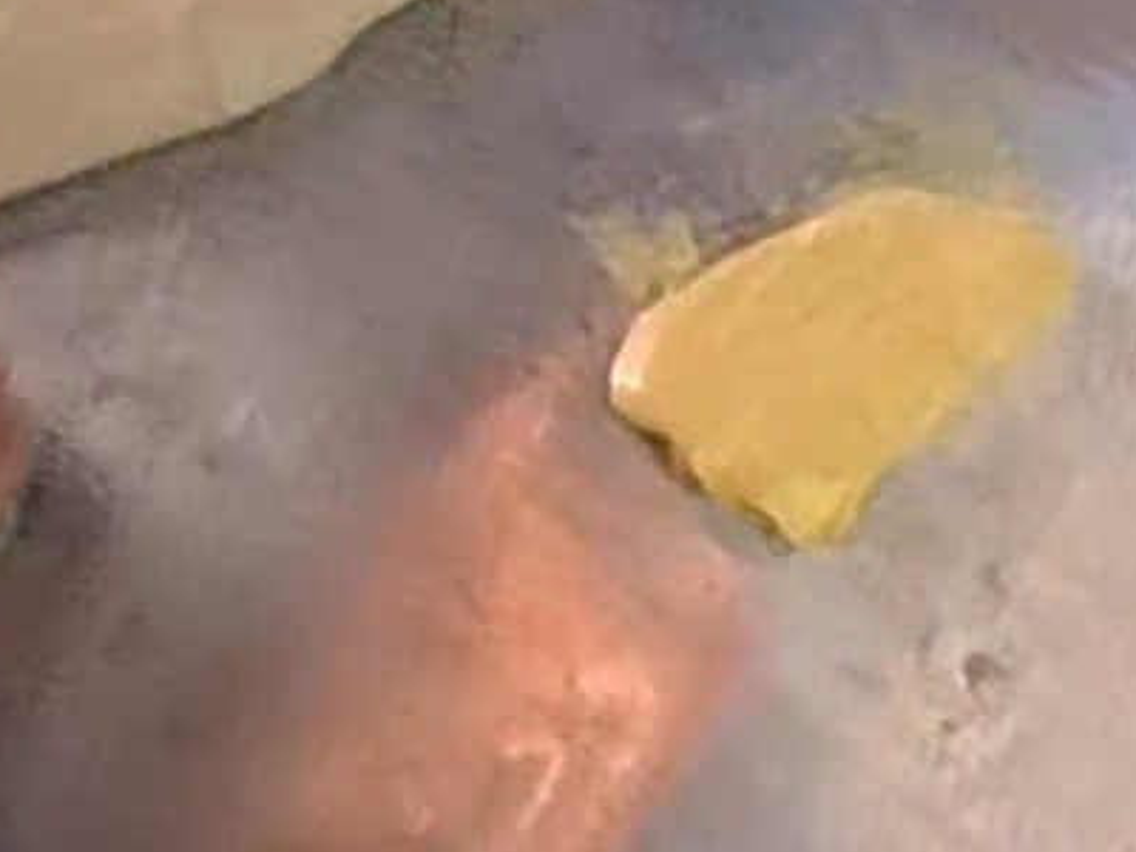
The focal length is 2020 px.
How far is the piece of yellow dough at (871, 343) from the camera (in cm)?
63.3
